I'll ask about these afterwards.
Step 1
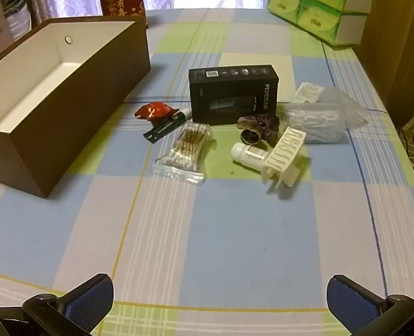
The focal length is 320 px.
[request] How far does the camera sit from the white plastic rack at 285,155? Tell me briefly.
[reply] The white plastic rack at 285,155 sits about 15.5 inches away.
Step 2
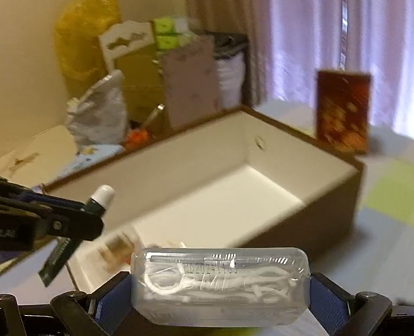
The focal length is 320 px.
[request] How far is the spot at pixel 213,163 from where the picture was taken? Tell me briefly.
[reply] It's roughly 20.8 inches from the lens.
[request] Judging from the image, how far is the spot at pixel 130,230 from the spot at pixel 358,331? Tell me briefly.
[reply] Straight line: 15.4 inches.
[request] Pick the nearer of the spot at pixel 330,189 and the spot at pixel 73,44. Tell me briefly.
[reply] The spot at pixel 330,189 is nearer the lens.
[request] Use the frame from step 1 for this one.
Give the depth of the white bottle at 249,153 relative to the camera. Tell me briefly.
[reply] Close to 16.3 inches.
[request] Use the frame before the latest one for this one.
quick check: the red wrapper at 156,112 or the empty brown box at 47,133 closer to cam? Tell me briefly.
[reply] The empty brown box is closer.
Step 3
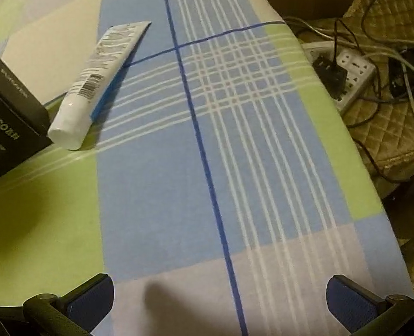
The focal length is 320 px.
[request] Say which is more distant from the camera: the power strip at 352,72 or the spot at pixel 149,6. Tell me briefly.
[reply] The more distant is the power strip at 352,72.
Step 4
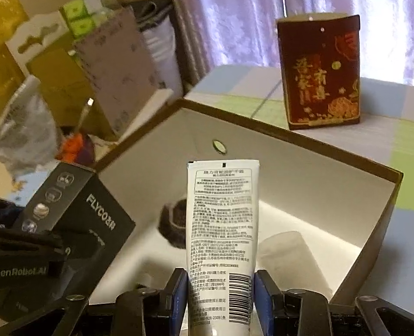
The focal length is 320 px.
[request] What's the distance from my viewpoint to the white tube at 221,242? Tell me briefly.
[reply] About 4.8 inches.
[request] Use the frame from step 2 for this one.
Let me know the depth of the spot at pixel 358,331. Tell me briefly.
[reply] 2.6 inches from the camera.
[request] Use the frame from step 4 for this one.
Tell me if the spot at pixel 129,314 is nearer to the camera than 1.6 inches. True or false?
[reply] False.
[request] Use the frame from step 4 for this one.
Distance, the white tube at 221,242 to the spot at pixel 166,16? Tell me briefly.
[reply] I get 56.8 inches.
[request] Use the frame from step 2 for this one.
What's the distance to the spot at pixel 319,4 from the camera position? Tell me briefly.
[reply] Depth: 52.9 inches.
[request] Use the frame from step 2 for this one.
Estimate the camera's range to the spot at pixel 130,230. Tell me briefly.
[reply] Approximately 16.8 inches.
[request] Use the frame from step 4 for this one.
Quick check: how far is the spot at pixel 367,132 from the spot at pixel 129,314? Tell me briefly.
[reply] Around 16.2 inches.
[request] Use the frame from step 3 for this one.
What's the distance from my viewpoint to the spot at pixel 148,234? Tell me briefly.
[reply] Roughly 7.4 inches from the viewpoint.
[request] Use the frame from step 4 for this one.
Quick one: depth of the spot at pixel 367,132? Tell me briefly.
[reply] It's 15.9 inches away.
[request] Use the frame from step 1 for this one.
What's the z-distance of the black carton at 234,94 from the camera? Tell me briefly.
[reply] Approximately 18.1 inches.
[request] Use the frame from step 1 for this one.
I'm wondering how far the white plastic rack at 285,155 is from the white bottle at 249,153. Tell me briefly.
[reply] 1.8 inches or so.
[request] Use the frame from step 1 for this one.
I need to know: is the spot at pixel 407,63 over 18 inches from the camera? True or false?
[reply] True.
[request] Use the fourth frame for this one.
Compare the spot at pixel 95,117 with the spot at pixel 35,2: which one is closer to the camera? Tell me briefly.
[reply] The spot at pixel 95,117 is in front.
